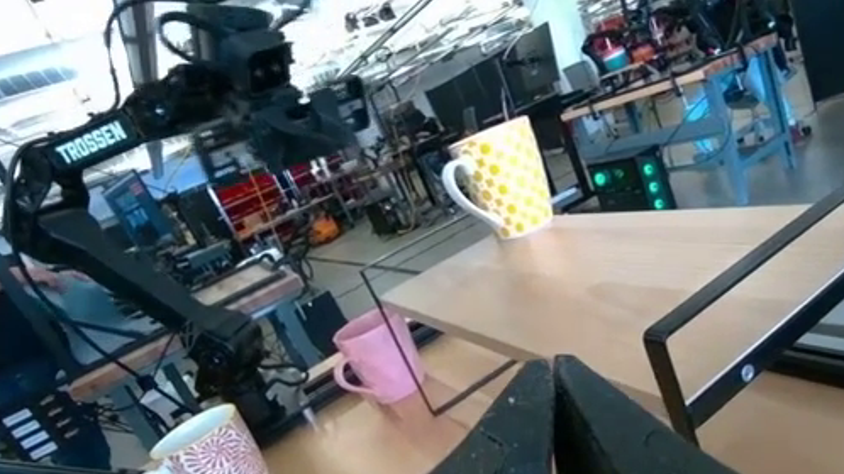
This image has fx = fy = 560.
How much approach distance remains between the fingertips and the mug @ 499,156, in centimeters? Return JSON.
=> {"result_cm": 44.4}
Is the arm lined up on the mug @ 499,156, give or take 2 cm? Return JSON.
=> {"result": true}
